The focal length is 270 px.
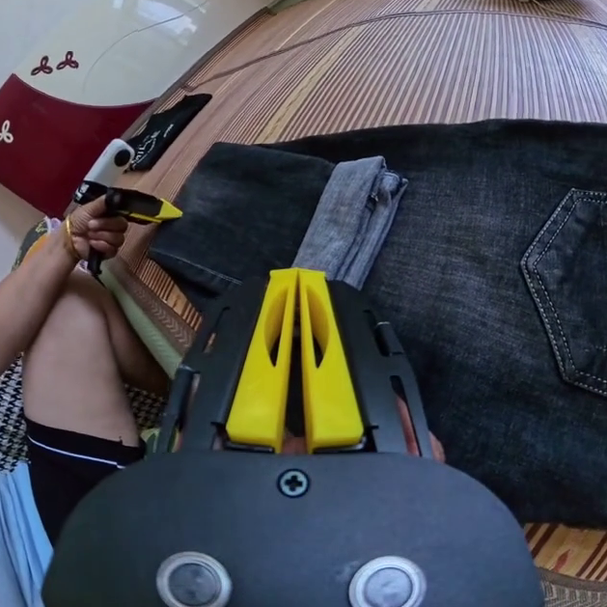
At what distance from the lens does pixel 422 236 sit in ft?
0.863

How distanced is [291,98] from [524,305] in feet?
1.988

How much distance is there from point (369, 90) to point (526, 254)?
1.345 ft

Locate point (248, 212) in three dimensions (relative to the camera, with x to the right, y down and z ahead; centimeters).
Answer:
(-8.2, -13.4, 38.5)

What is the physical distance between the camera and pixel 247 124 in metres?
0.560

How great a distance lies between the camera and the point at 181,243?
17.61 inches

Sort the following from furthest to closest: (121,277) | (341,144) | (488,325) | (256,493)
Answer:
1. (121,277)
2. (341,144)
3. (488,325)
4. (256,493)

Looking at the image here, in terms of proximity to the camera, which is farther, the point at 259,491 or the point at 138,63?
the point at 138,63

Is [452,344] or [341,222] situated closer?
[452,344]

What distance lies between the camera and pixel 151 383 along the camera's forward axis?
75.4 centimetres

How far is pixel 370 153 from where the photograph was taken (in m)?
0.328

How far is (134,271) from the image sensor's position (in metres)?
0.603

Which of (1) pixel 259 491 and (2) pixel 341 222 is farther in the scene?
(2) pixel 341 222

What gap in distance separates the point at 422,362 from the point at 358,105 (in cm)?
43.2

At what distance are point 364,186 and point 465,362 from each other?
0.667 feet

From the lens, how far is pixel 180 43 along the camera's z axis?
3.561ft

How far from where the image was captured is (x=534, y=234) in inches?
7.61

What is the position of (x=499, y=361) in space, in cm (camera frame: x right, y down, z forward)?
(16.0, 5.0, 18.8)

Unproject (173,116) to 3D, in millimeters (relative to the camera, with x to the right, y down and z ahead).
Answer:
(-589, -830, 952)

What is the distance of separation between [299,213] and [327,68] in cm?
47.7

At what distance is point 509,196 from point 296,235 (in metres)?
0.248

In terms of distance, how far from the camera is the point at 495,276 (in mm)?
209

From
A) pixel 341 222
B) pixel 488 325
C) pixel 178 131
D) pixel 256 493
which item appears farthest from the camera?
pixel 178 131
